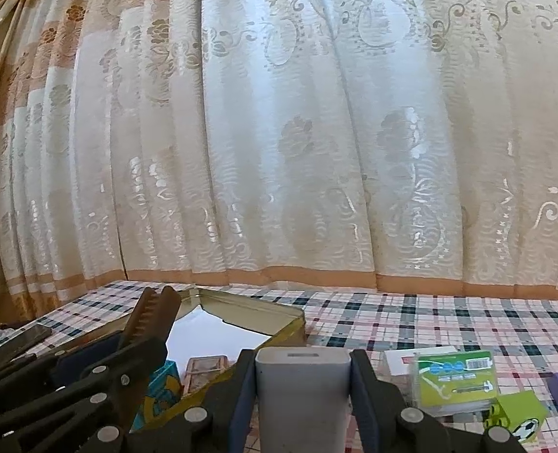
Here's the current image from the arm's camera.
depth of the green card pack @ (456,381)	18.1 centimeters.
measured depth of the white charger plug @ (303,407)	9.7 centimeters.
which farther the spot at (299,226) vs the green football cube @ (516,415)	The spot at (299,226).
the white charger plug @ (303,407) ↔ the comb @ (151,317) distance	10.5 centimeters.
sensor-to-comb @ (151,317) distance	15.8 centimeters.
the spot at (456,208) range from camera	40.1 centimeters.
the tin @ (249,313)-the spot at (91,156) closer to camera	The tin @ (249,313).
